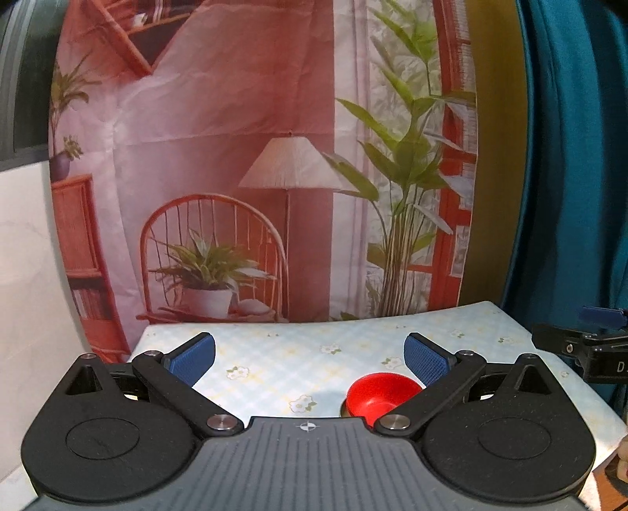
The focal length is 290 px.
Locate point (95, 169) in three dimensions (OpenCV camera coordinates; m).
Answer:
(-0.591, -0.268, 0.624)

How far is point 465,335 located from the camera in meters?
0.636

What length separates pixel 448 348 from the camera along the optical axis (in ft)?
1.961

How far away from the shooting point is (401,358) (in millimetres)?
580

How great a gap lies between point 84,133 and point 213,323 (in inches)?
26.81

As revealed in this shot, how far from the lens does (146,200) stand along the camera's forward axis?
0.671m

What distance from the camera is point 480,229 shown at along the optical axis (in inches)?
29.73

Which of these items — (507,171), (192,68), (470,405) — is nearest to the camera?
(470,405)

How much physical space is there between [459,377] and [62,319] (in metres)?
1.235

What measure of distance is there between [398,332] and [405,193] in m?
0.343

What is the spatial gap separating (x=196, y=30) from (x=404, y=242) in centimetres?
78.1

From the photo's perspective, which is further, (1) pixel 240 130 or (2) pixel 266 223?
(2) pixel 266 223

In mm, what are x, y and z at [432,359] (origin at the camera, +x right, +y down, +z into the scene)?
(50, 38, 108)

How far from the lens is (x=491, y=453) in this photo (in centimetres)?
4.3

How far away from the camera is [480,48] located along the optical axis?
1.859ft

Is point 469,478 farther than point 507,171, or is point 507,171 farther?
point 507,171

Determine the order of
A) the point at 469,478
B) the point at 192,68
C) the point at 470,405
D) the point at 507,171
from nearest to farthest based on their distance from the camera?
the point at 469,478 < the point at 470,405 < the point at 192,68 < the point at 507,171

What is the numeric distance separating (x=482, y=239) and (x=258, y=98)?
2.401 ft

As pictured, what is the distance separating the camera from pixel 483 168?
0.685 metres

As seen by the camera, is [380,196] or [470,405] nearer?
[470,405]

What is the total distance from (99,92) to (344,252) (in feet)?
2.709

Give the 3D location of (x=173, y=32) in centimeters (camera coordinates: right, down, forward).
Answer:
(-34.7, -59.9, 51.2)

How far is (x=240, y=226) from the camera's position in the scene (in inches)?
28.01
